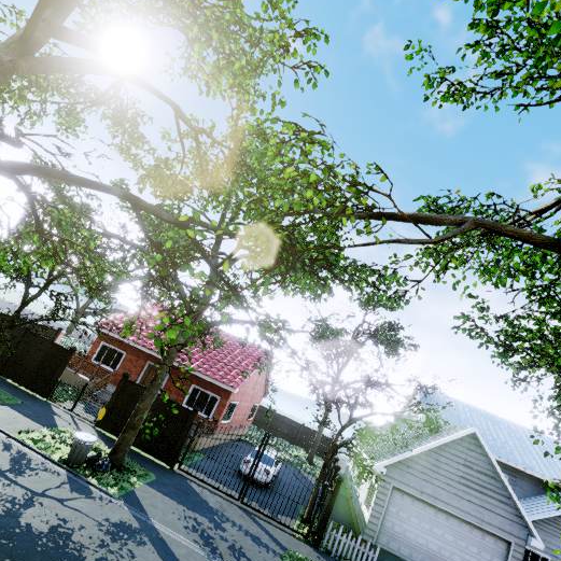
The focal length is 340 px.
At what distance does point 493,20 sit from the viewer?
585 cm

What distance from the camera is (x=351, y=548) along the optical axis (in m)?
12.5

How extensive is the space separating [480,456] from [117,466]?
14841mm

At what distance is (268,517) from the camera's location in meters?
13.3

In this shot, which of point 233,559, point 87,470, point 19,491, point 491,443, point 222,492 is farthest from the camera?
point 491,443

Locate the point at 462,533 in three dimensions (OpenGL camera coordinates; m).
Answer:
(7.67, -10.66, -13.66)

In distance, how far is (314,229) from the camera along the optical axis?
8586mm

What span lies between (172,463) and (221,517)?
3620 millimetres

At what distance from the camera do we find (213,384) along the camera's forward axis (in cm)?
2091

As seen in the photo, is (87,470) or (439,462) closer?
(87,470)

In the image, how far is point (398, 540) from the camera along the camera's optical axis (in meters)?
13.9

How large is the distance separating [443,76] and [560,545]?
23095 millimetres

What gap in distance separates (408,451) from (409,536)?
11.0ft

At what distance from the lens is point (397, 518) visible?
14.2 meters

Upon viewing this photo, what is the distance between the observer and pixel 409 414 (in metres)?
27.8

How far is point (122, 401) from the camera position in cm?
1568

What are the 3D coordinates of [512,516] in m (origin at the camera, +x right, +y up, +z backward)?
(9.69, -9.88, -13.55)

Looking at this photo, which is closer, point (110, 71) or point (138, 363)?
point (110, 71)

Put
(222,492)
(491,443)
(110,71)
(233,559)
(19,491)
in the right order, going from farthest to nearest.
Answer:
1. (491,443)
2. (222,492)
3. (233,559)
4. (19,491)
5. (110,71)

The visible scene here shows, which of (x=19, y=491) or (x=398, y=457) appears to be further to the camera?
(x=398, y=457)

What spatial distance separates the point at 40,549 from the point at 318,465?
2534cm

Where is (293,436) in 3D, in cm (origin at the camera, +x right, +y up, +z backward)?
(141, -1639, -3510)

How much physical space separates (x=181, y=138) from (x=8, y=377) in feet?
48.9
